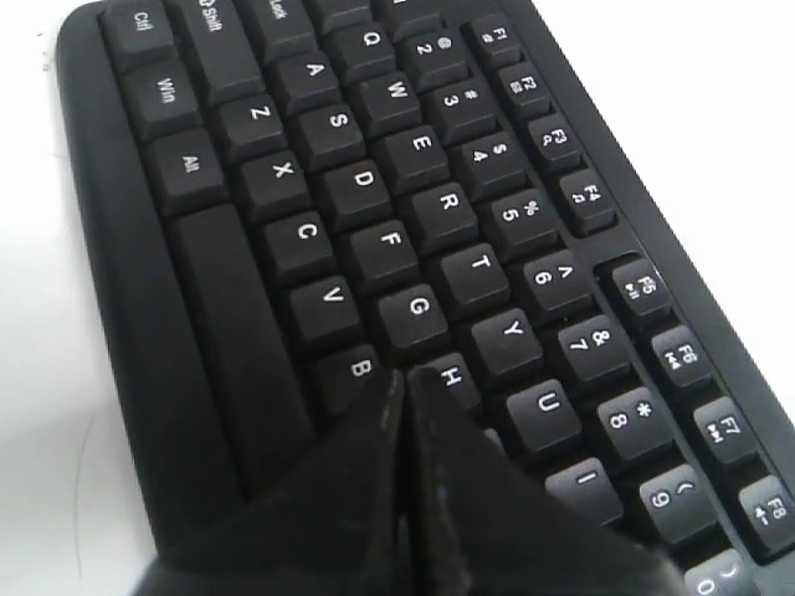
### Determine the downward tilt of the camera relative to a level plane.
70°

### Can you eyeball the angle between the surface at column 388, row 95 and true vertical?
89°

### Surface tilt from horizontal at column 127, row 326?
24°

